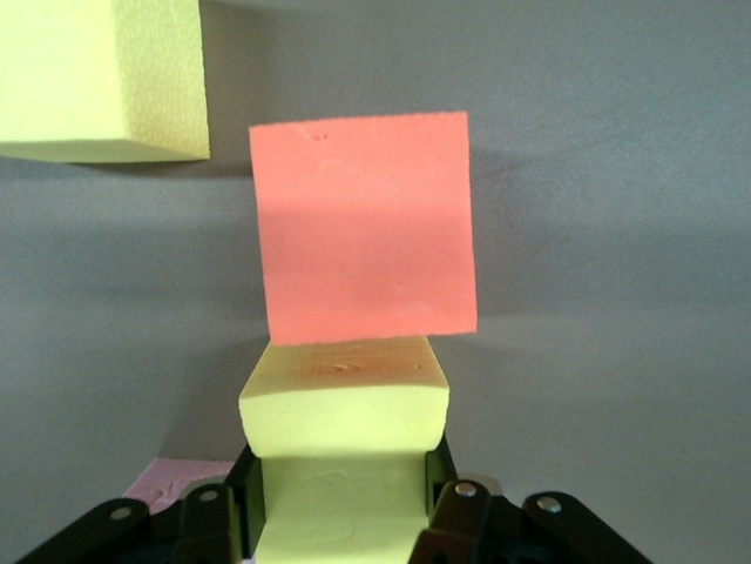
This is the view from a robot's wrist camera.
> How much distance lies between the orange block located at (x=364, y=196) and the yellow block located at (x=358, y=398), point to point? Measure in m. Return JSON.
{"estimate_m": 0.06}
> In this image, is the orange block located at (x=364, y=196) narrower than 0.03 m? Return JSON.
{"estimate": false}
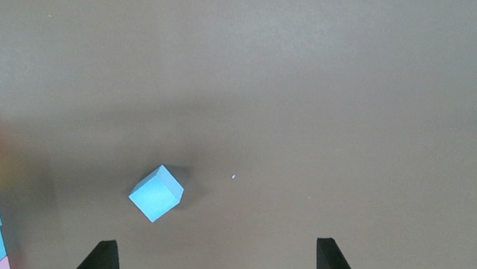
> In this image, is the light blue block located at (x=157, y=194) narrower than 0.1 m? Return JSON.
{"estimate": true}
